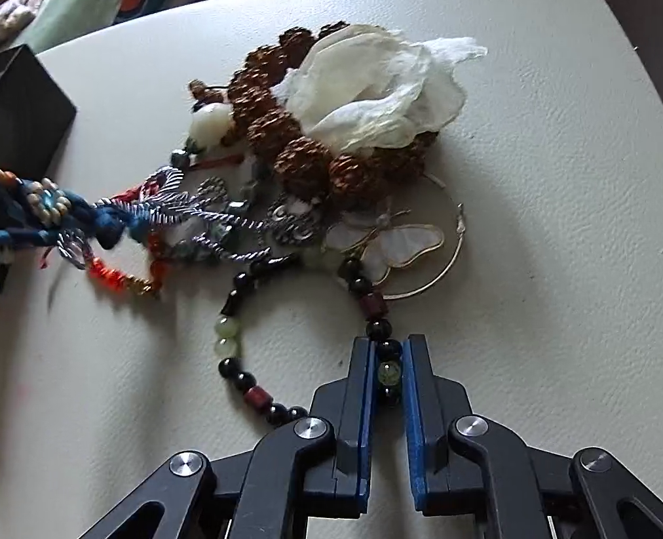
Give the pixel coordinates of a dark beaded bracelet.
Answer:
(247, 385)

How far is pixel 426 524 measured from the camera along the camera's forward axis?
10.7 cm

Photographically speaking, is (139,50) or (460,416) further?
(139,50)

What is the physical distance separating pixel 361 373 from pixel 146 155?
0.141 meters

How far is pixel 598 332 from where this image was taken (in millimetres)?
115

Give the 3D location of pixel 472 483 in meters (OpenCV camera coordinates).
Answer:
(0.026, 0.042, 0.067)

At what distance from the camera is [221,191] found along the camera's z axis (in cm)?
15.4

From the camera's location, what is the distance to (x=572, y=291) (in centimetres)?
12.1

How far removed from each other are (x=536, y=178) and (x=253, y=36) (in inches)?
6.24

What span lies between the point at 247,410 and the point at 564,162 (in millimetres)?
150

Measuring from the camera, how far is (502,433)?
0.075m

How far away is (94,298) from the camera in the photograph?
5.95 inches

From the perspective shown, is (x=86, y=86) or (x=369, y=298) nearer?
(x=369, y=298)

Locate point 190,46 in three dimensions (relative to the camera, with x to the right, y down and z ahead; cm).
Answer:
(-8.3, -12.2, 19.2)

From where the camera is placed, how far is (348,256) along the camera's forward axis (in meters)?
0.137

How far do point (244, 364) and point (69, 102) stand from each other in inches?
7.26

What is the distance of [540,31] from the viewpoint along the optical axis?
0.524 ft

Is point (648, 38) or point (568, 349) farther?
point (648, 38)
